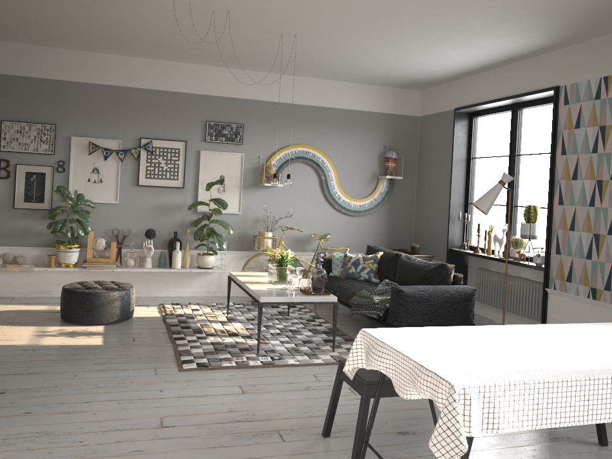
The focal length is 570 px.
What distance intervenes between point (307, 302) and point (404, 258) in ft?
5.91

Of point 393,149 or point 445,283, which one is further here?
point 393,149

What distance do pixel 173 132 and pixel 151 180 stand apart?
67 centimetres

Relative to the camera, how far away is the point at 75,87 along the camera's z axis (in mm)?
6790

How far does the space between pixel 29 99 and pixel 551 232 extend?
19.7 ft

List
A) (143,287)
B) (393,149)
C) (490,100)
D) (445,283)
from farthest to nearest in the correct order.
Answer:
(393,149) → (143,287) → (490,100) → (445,283)

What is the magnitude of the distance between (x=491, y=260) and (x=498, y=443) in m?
3.44

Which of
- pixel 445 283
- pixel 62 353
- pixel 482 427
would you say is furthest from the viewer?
pixel 445 283

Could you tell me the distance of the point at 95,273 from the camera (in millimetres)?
7052

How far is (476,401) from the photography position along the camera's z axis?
2074 mm

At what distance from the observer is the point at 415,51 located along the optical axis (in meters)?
6.03

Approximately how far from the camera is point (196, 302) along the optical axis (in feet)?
23.2

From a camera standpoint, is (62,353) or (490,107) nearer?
(62,353)

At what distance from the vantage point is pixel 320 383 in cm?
437

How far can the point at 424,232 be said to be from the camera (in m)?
8.11

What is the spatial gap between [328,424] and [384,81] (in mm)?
5402

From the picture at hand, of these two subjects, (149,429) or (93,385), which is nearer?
(149,429)

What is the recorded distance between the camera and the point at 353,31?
5369 mm

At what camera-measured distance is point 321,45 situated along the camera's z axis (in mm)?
5954

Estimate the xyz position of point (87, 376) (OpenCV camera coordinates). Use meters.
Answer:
(-1.59, 1.07, 4.20)

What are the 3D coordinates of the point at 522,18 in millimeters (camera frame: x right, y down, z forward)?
(1831, -1789, 4749)

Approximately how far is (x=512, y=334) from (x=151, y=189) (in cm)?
533

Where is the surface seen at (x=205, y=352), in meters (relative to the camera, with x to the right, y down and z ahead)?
(-0.85, 1.04, 4.91)
